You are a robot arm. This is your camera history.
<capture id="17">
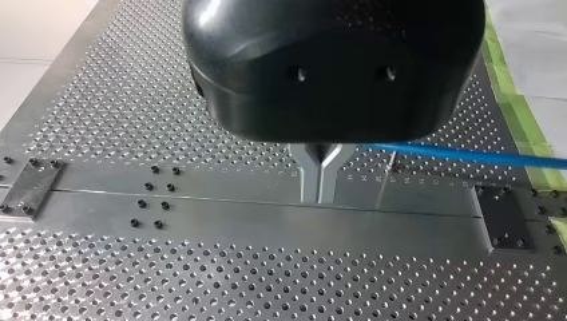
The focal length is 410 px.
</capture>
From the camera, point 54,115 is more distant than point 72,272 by 17 cm.
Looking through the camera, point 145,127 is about 63 cm away.
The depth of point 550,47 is 82 cm.
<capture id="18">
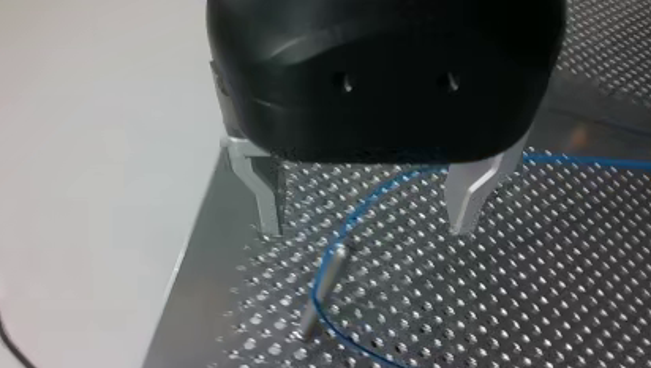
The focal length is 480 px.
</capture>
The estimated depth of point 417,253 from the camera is 44 cm.
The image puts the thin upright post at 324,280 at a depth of 29 cm.
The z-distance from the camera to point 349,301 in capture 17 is 46 cm.
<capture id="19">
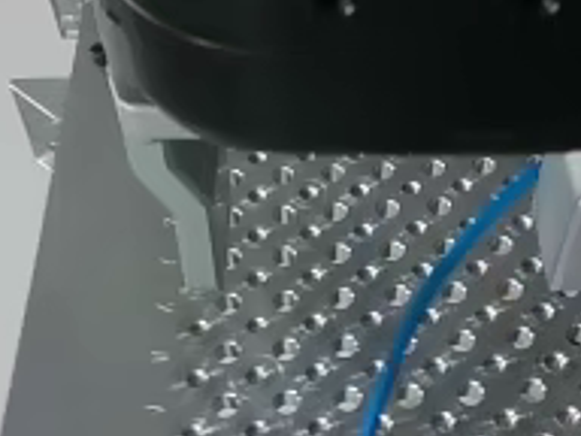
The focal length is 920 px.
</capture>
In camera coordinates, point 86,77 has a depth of 41 cm.
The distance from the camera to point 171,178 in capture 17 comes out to 57 cm.
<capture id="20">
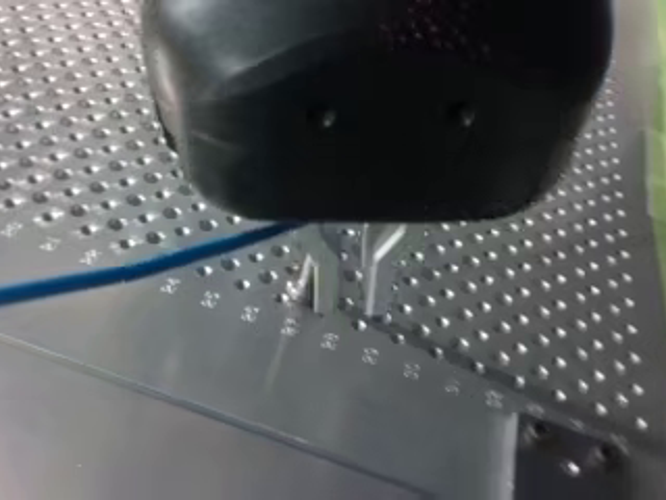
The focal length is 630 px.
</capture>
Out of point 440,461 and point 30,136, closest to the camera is point 440,461.
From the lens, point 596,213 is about 41 cm away.
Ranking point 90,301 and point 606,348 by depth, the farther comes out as point 606,348.
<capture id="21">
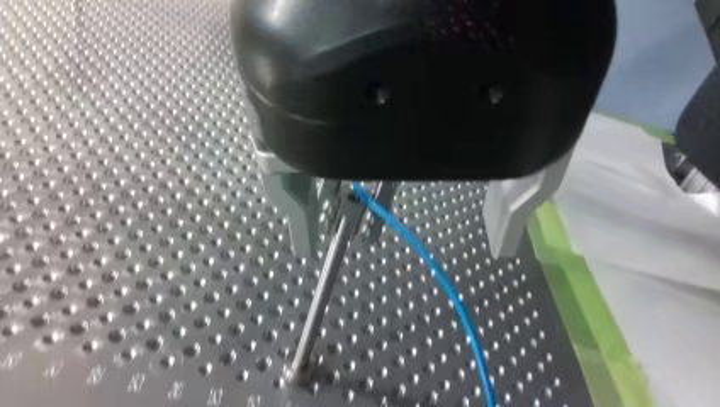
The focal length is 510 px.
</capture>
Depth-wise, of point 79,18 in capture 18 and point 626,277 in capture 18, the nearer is point 626,277 in capture 18.
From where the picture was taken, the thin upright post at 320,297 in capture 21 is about 26 cm away.
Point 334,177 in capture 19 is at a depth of 37 cm.
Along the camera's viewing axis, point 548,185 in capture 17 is 57 cm out.
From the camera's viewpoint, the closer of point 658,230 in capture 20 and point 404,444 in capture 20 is point 404,444 in capture 20.
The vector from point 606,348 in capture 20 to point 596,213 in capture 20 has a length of 11 cm.
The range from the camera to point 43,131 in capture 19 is 42 cm.
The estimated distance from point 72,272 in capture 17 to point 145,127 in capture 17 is 25 cm.
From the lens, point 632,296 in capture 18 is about 46 cm away.
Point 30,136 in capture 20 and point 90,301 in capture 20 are 12 cm apart.
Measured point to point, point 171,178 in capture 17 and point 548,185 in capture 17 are 53 cm apart.
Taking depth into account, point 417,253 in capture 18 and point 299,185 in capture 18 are 13 cm apart.
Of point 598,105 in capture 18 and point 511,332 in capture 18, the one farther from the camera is point 598,105 in capture 18.
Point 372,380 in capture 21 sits 30 cm from the camera.
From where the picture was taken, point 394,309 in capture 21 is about 36 cm away.
